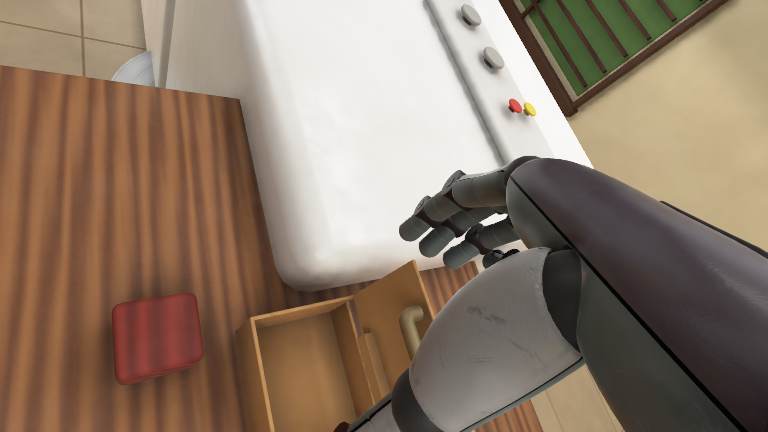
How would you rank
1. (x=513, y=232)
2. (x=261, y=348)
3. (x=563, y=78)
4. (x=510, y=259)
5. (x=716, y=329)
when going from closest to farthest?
1. (x=716, y=329)
2. (x=510, y=259)
3. (x=513, y=232)
4. (x=261, y=348)
5. (x=563, y=78)

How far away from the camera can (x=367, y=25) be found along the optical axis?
489 millimetres

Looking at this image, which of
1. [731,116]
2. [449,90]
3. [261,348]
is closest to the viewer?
[261,348]

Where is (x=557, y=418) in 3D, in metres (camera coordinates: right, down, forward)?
(0.741, 0.865, 1.531)

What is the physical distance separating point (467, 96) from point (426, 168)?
0.20m

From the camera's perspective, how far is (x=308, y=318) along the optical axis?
1.095 ft

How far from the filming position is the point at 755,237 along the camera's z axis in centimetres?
175.5

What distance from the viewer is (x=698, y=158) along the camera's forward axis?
6.267 feet

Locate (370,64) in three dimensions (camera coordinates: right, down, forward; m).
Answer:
(-0.017, -0.191, 0.452)

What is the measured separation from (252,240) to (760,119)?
2425mm

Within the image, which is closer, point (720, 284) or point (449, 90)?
point (720, 284)

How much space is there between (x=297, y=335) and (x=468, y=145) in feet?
1.08

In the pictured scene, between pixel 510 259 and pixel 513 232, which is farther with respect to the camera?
pixel 513 232

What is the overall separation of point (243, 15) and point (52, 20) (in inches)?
48.12

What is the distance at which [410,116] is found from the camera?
448 mm

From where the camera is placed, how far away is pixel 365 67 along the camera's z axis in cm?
44.3

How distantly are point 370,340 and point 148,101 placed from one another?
0.31 meters

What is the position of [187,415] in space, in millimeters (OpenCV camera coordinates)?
(-141, 144, 258)

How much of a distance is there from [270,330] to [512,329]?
276 millimetres

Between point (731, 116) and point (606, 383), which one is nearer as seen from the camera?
point (606, 383)

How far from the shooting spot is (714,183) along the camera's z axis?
1864 mm

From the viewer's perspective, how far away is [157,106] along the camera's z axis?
0.35 m

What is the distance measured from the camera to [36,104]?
0.967ft
